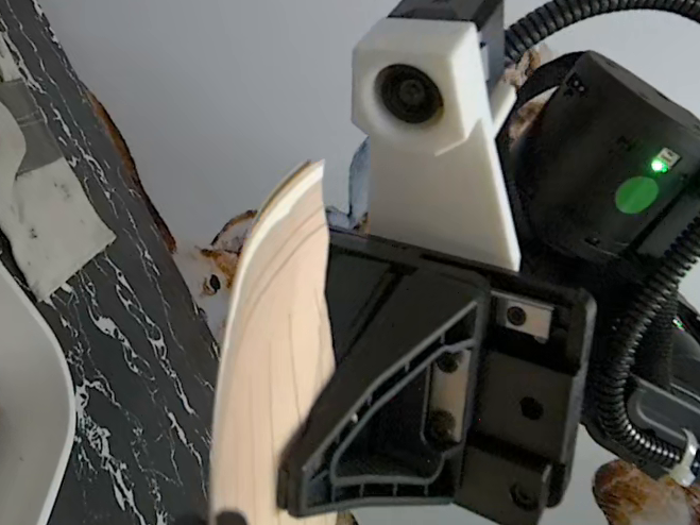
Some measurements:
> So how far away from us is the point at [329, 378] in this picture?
19.3 centimetres
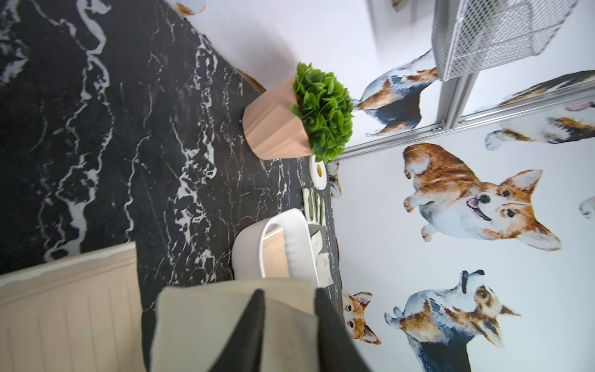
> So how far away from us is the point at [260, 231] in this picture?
28.1 centimetres
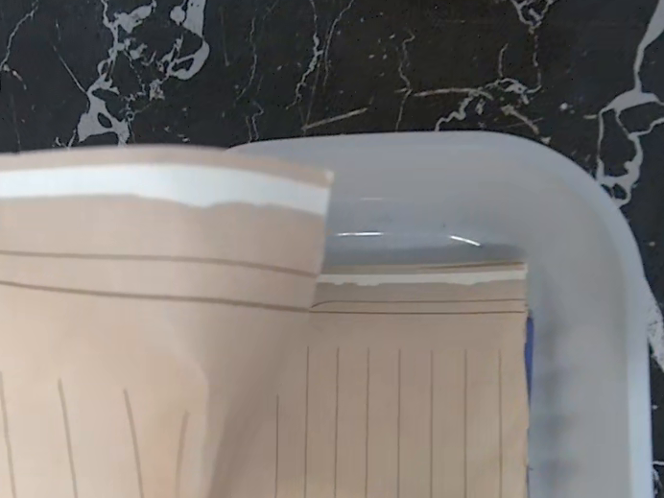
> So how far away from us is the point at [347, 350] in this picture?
27.2 centimetres
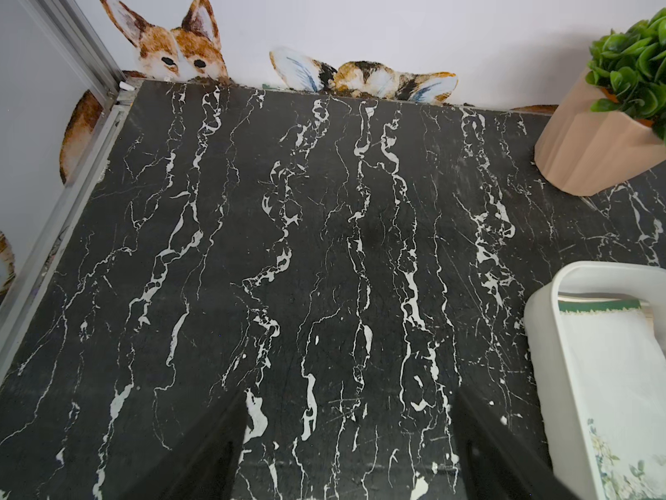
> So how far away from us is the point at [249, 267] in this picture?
32.3 centimetres
